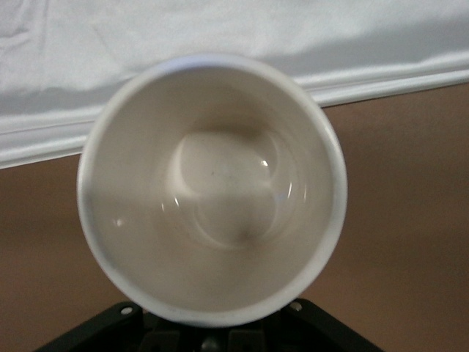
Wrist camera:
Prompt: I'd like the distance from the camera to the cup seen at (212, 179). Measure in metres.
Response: 0.188

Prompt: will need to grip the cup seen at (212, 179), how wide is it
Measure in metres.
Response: 0.097

